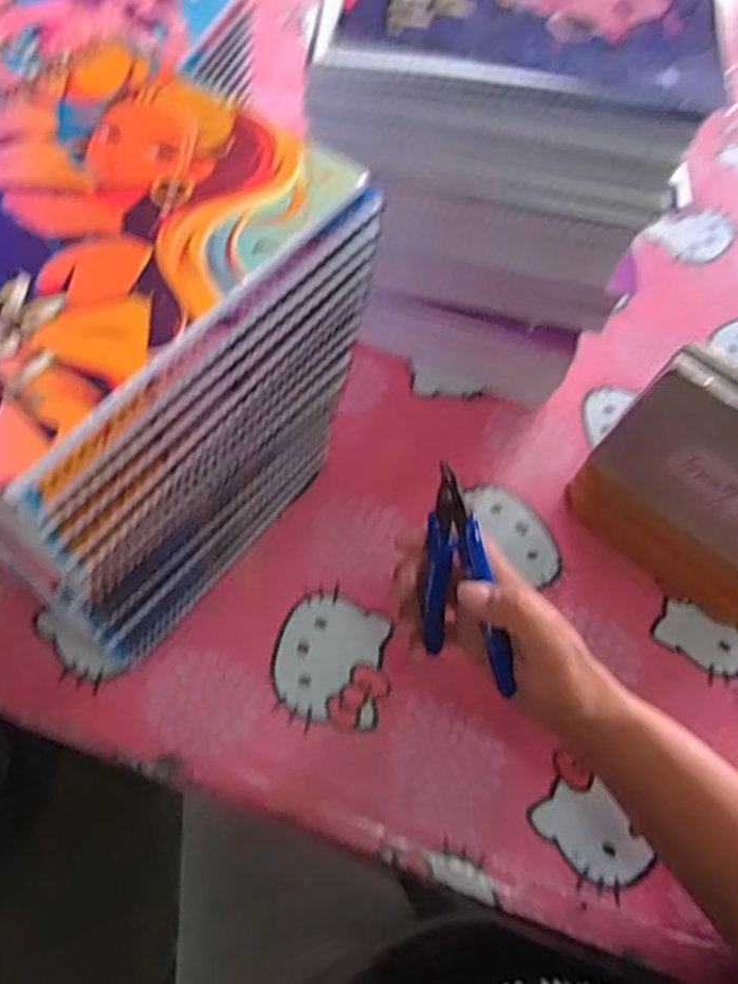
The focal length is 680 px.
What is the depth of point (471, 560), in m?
0.348
